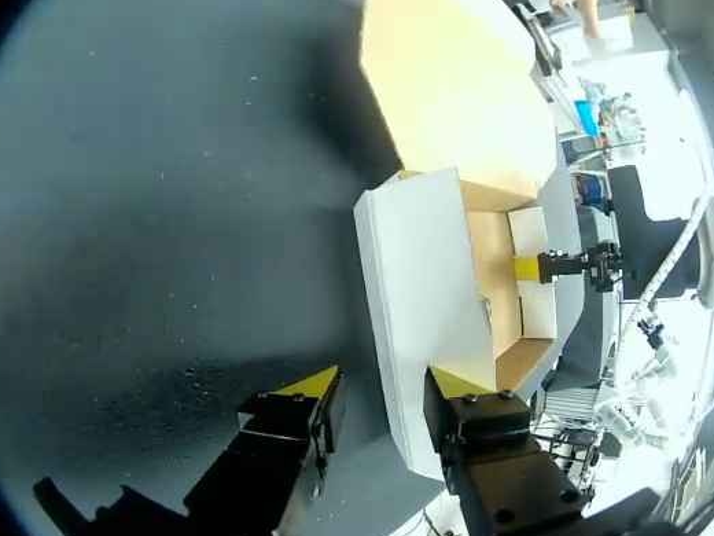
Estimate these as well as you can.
In this image, which is closer: point [354, 282] or point [578, 241]?

Point [354, 282].

How far off is point [536, 278] from whoever took this picture?

24.0 cm.

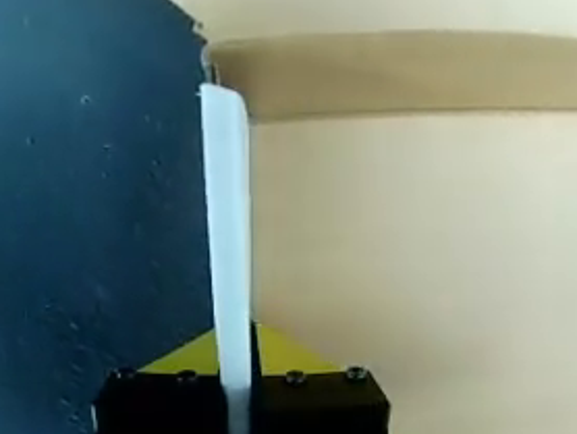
How far off is point [358, 169] from whoever took this picture?

11.1 cm.

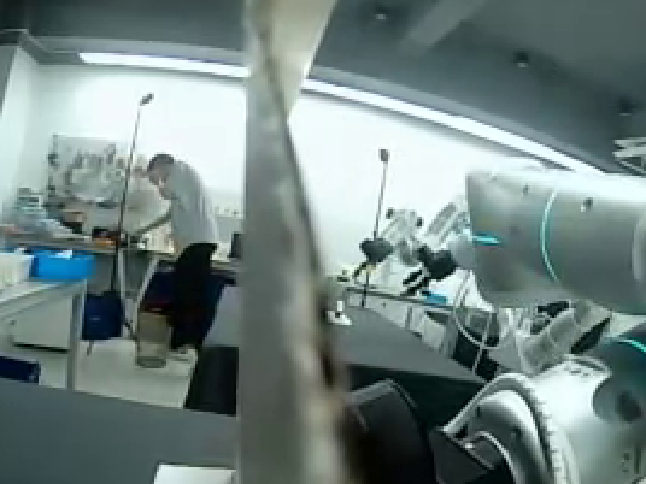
How far off is point [153, 54] from whoever took this picture?

405.3 cm.

